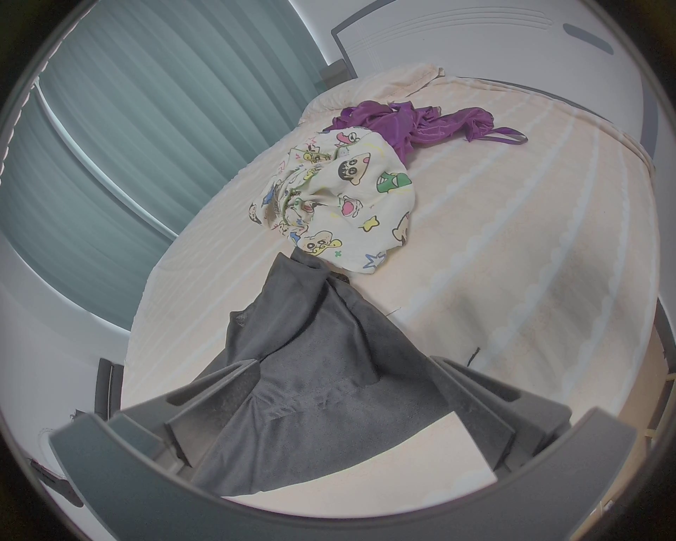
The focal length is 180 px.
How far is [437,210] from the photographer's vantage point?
0.681 ft

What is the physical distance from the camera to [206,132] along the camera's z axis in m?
0.895

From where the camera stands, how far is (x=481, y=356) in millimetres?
117

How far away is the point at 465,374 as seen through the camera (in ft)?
0.215

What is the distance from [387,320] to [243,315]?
19.0 cm

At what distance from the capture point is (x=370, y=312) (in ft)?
0.537

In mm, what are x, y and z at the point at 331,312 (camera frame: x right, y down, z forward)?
(-7, 43, 182)

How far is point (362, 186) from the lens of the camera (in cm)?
23.0

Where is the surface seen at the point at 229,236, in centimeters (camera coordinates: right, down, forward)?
(-30.1, -9.3, 45.6)

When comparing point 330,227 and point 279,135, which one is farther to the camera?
point 279,135

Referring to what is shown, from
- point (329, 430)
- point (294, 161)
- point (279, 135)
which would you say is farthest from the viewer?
point (279, 135)

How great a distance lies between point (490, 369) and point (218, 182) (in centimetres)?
164.5

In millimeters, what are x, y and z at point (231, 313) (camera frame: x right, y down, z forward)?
(-151, 61, 234)

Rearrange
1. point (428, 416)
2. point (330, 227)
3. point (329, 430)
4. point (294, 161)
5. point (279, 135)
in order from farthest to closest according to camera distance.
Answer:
1. point (279, 135)
2. point (294, 161)
3. point (330, 227)
4. point (329, 430)
5. point (428, 416)

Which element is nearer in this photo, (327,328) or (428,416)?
(428,416)

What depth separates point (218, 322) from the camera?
0.288 meters

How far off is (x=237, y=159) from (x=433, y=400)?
159.7 cm

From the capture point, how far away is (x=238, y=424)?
166mm

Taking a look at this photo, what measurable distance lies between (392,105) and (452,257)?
29.1 centimetres

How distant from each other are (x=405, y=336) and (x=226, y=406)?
133mm

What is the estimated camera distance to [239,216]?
501mm

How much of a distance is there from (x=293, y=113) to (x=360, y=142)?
1.390m

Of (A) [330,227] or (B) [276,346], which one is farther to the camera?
(A) [330,227]
